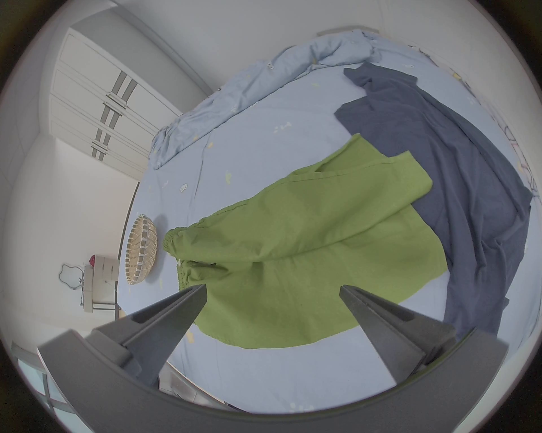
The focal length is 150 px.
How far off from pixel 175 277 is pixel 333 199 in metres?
0.452

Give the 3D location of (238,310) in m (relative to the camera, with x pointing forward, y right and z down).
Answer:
(0.206, -0.052, 0.149)

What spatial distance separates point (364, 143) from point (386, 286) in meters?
0.242

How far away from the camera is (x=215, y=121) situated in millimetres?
541

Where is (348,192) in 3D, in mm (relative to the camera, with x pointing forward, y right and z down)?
(195, 112, -35)

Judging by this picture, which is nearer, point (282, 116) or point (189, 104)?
point (282, 116)

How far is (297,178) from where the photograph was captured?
0.832 ft

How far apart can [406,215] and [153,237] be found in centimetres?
67.2

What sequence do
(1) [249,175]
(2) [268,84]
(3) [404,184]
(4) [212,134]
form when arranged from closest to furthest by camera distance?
1. (3) [404,184]
2. (1) [249,175]
3. (2) [268,84]
4. (4) [212,134]

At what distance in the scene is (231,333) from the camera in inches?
8.16

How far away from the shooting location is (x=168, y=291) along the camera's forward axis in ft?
1.190

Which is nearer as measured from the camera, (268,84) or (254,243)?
(254,243)

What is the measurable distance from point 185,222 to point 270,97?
527 mm

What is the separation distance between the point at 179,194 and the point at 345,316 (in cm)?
59.2

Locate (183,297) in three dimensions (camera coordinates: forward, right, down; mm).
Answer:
(66, -48, 44)

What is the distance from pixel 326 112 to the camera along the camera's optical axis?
30.7 centimetres

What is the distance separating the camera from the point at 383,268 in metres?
0.164

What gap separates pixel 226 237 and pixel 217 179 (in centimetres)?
21.2

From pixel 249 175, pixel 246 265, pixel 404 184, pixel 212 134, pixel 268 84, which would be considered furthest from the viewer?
pixel 212 134

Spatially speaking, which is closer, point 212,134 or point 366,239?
point 366,239

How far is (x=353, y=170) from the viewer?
218mm

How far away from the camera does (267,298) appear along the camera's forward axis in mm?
225

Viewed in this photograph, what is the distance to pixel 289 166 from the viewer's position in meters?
0.303
